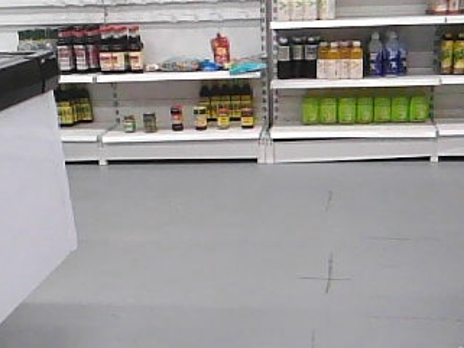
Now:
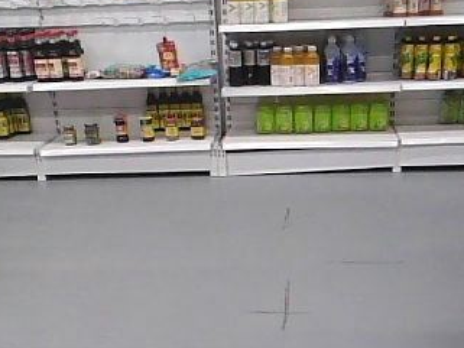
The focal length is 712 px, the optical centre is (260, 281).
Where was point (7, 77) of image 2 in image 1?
[74, 69]
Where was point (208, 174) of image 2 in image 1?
[256, 161]
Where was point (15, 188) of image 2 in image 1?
[77, 171]
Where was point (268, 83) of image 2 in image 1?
[314, 76]
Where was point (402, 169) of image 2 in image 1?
[439, 159]
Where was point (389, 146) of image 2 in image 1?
[427, 136]
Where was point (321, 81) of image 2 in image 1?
[364, 75]
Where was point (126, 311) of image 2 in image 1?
[186, 274]
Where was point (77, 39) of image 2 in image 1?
[138, 35]
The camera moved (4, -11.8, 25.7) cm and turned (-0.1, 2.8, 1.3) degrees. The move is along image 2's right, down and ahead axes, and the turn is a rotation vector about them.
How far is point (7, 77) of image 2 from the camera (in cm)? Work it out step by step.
Match in image 1: (74, 69)
Lens distortion: small
With the camera's turn undone = (74, 69) rotated by (0.1, -2.8, -1.3) degrees = (31, 69)
Shift in x = 31 - 7 = 24 px
Pixels from centre = 31 - 260 = -229 px
Depth = (focal length * move right - pixels from centre * move ahead) / shift = (712 * 4 - (-229) * 25.7) / 24 = (2848 - (-5885.3)) / 24 = 8733.3 / 24 = 363.9 cm
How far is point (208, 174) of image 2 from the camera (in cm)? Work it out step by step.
Match in image 1: (256, 161)
Lens distortion: small
With the camera's turn undone = (256, 161) rotated by (0.1, -2.8, -1.3) degrees = (218, 160)
Shift in y = 160 - 174 = -14 px
Pixels from centre = 160 - 281 = -121 px
Depth = (focal length * move down - pixels from centre * move ahead) / shift = (712 * (-11.8) - (-121) * 25.7) / (-14) = (-8401.6 - (-3109.7)) / (-14) = -5291.9 / (-14) = 378.0 cm
